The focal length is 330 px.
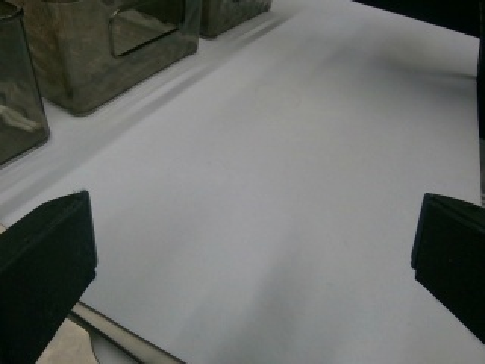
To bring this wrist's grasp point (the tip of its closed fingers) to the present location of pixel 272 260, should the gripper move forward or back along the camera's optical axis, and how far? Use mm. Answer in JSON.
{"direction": "forward", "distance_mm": 61}

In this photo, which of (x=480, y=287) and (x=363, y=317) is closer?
(x=480, y=287)

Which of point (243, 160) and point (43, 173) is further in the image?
point (243, 160)

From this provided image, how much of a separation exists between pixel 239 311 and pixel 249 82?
0.21 m

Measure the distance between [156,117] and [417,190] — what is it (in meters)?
0.19

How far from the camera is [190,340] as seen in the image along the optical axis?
0.457 feet

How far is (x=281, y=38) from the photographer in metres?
0.38

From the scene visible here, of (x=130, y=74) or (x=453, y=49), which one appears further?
(x=453, y=49)

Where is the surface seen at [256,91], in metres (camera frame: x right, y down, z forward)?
(0.012, -0.079, 0.289)

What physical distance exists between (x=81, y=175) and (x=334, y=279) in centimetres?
15.5

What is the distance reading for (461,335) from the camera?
6.52 inches

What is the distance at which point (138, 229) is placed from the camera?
0.564 ft

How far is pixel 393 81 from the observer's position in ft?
1.15

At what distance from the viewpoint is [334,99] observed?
0.996 feet

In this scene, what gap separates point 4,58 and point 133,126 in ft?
0.29

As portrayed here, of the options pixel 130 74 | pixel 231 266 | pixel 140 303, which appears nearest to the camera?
pixel 140 303

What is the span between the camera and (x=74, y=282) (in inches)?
2.89

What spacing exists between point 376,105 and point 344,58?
0.09 metres

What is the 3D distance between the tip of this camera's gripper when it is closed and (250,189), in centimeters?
9.4

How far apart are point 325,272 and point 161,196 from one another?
100 millimetres

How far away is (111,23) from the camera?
8.08 inches

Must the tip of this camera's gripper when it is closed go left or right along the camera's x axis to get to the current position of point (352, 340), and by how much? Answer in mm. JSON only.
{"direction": "right", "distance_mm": 47}

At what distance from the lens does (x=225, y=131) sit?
24.4 centimetres

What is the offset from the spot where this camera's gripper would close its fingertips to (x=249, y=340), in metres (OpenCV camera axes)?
(0.000, 0.062, 0.030)

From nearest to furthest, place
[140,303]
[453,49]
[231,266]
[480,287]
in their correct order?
[480,287] < [140,303] < [231,266] < [453,49]

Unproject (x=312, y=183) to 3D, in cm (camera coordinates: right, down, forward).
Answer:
(4.6, 0.1, 22.2)

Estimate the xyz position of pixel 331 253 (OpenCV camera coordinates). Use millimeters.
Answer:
(49, 40, 185)
